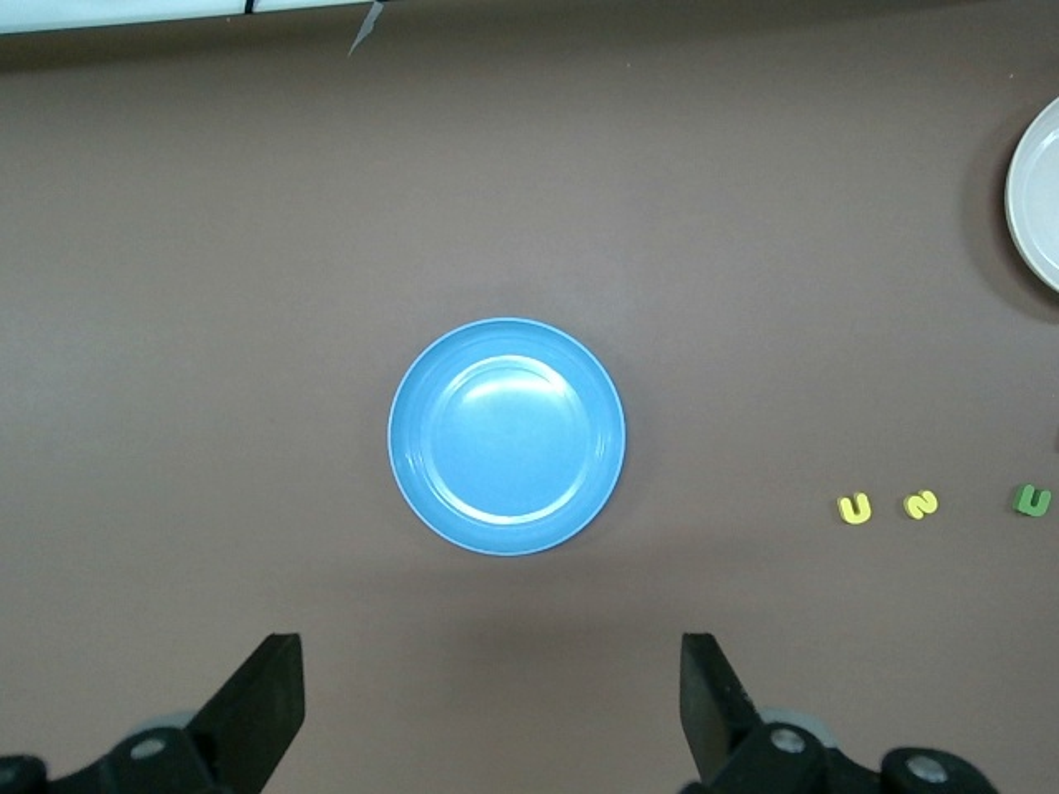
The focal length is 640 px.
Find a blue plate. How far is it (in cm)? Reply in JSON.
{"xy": [507, 435], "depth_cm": 55.0}
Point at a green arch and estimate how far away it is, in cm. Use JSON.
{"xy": [1033, 500], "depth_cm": 53.7}
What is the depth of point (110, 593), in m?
0.567
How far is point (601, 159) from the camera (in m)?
0.560
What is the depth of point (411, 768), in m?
0.554
